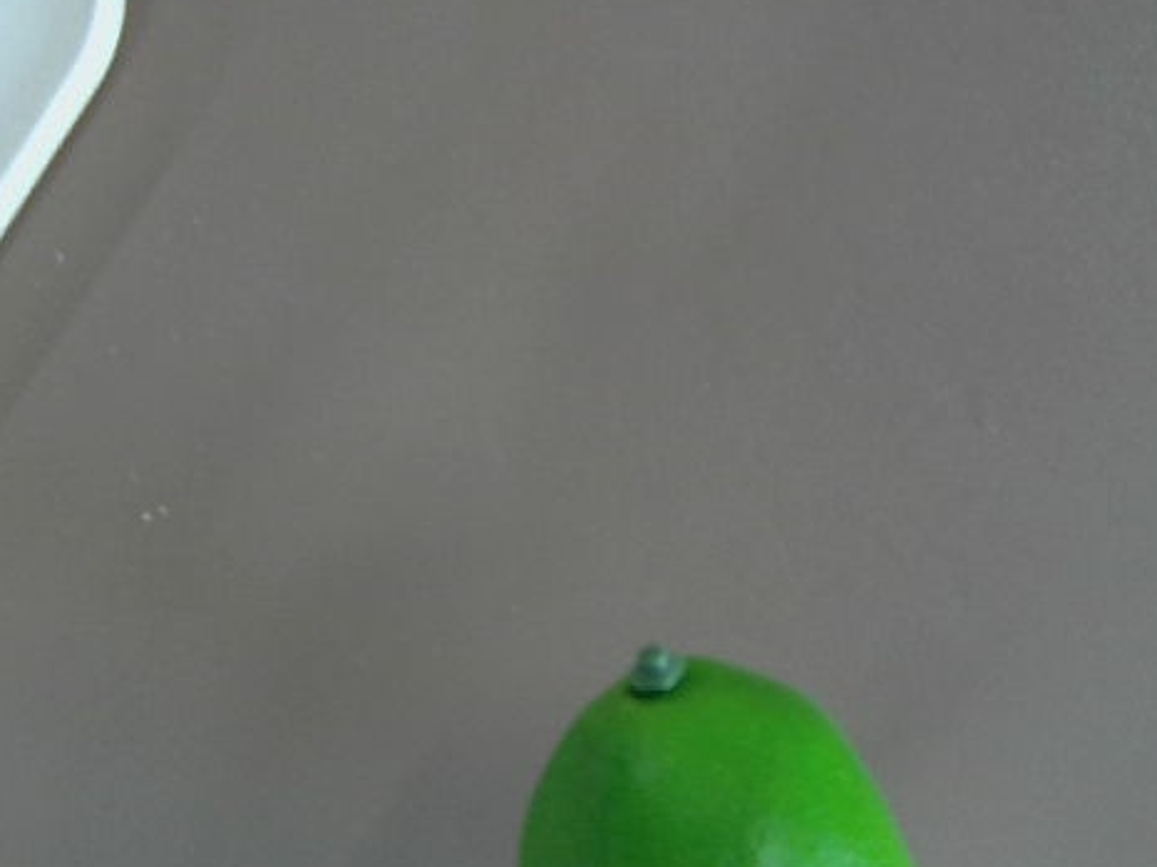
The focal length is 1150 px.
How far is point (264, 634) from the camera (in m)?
0.238
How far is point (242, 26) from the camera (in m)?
0.241
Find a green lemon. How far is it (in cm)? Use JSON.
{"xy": [706, 823], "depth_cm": 13.3}
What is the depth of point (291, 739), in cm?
23.7
